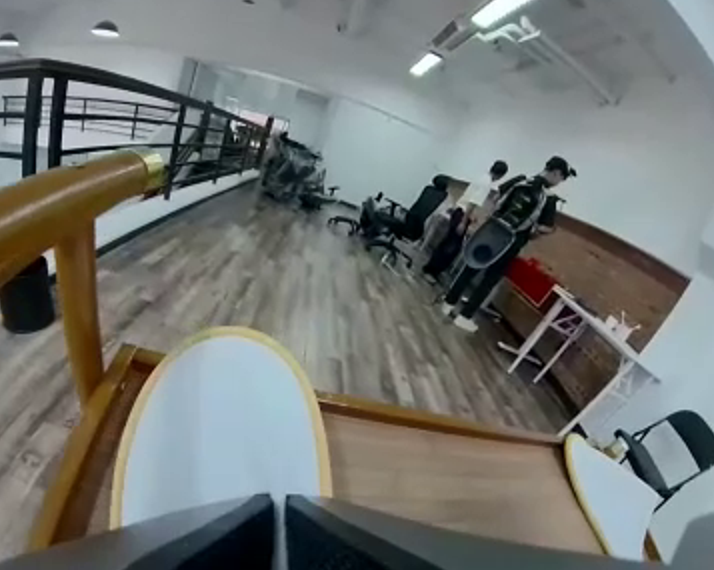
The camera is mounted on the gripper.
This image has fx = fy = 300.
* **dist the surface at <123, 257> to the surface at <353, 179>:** 517 cm
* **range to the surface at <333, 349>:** 157 cm
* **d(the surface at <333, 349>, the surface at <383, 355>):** 34 cm
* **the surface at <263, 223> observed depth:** 317 cm
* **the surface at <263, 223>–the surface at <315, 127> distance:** 432 cm
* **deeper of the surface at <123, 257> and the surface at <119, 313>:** the surface at <123, 257>
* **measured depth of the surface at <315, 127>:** 647 cm
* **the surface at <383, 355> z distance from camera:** 175 cm
